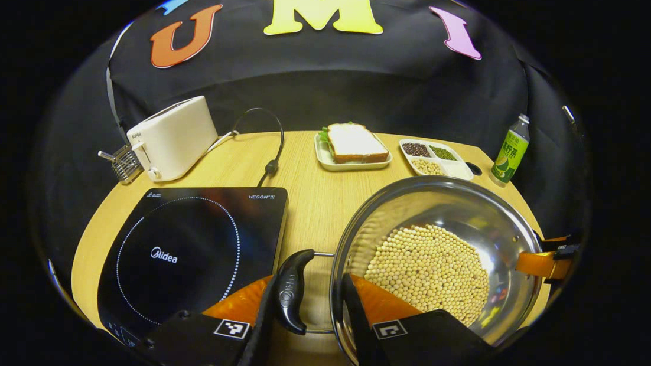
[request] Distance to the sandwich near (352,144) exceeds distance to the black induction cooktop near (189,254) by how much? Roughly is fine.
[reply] approximately 201 millimeters
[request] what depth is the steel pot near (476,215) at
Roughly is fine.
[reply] approximately 192 millimeters
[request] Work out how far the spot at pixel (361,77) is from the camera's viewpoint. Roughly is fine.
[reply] approximately 435 millimeters
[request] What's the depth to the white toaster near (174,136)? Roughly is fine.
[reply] approximately 275 millimeters
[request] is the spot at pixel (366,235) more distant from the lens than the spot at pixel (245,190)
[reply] no
